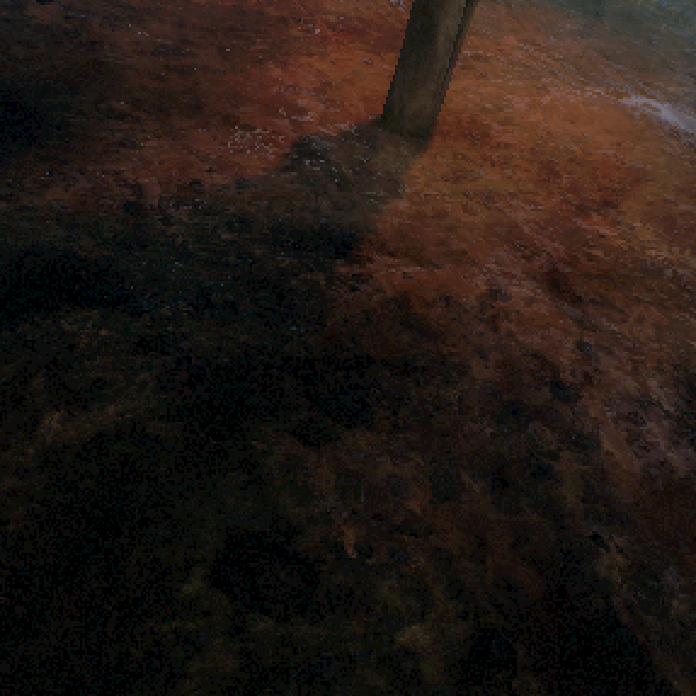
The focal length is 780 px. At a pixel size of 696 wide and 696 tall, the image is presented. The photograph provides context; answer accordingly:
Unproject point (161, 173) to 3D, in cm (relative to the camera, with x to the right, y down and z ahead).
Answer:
(-96, -93, 407)

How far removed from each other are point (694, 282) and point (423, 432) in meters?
2.45

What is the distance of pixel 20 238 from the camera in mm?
3422

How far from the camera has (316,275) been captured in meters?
3.59

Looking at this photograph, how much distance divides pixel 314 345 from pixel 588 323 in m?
1.52

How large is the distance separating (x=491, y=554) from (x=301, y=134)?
9.78 feet

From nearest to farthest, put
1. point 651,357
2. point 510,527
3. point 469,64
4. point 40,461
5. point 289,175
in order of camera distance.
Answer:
1. point 40,461
2. point 510,527
3. point 651,357
4. point 289,175
5. point 469,64

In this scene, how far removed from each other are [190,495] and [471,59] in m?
5.12

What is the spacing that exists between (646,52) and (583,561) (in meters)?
6.94

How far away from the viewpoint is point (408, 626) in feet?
7.98

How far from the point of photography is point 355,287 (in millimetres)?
3584

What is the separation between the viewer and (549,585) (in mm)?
2643

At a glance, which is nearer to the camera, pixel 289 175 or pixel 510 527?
pixel 510 527

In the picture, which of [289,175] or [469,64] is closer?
[289,175]

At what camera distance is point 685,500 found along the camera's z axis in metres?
3.09

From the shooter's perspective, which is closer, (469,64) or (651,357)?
(651,357)

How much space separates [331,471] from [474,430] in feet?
2.07

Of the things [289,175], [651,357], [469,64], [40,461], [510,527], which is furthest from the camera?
[469,64]

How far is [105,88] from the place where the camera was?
4.61m

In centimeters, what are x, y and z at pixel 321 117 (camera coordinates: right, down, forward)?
(-17, -153, 498)

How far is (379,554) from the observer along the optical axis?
102 inches

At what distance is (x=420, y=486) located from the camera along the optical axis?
110 inches

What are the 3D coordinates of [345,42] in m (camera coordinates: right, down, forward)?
(-0.02, -2.51, 6.06)
